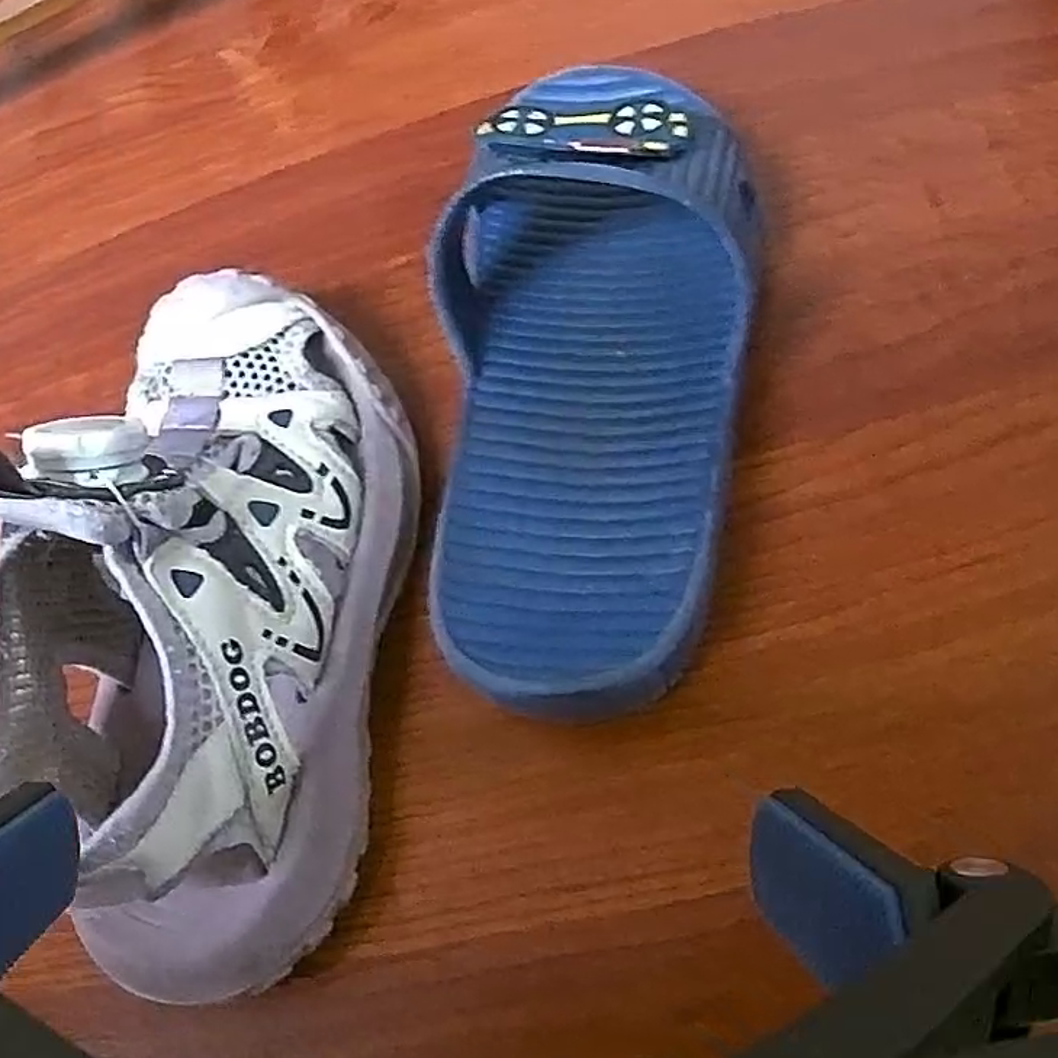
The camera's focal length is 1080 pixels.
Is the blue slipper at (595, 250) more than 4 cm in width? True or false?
True.
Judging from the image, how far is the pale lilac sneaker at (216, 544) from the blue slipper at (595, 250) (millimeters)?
131 mm.
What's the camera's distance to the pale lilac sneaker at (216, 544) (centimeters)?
24.4 cm.
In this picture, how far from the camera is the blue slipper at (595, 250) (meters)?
0.286 m.
